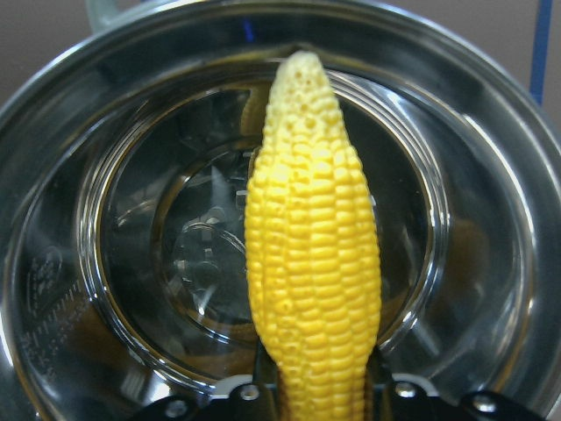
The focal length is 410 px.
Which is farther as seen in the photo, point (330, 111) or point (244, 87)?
point (244, 87)

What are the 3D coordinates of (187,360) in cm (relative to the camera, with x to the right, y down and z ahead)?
(-5.8, 9.0, 24.3)

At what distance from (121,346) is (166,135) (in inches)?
4.70

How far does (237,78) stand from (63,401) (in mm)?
159

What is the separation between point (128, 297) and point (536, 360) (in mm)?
204

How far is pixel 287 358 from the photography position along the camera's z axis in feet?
0.42

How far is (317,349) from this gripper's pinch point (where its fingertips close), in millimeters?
38

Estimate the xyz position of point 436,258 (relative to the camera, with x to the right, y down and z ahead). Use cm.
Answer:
(8.1, 2.6, 21.4)

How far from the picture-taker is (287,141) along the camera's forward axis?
0.400 feet

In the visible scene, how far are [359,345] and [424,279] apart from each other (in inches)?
4.32

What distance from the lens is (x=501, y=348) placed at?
176 mm

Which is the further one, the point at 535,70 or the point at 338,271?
the point at 535,70

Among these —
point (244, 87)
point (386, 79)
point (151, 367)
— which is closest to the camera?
point (386, 79)

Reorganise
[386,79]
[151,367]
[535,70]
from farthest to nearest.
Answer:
[535,70] > [151,367] > [386,79]

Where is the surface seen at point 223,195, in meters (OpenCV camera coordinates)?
(-0.035, -0.008, 0.230)

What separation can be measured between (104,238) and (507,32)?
0.882ft

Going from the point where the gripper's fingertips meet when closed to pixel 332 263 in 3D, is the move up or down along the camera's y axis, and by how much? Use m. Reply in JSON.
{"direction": "up", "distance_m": 0.042}

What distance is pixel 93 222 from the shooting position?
0.21 meters

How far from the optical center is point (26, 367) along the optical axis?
6.36 inches

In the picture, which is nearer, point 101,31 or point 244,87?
point 101,31

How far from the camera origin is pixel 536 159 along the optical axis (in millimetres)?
139

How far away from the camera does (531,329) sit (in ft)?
0.54

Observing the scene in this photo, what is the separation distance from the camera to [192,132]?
0.675 ft

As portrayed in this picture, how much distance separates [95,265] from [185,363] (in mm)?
79

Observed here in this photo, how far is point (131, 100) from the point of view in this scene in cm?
13.3

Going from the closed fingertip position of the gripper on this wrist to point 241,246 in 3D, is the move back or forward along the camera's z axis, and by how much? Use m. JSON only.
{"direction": "forward", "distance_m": 0.076}

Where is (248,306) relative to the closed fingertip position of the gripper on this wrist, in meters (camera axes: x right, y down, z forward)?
(-0.033, 0.000, 0.083)
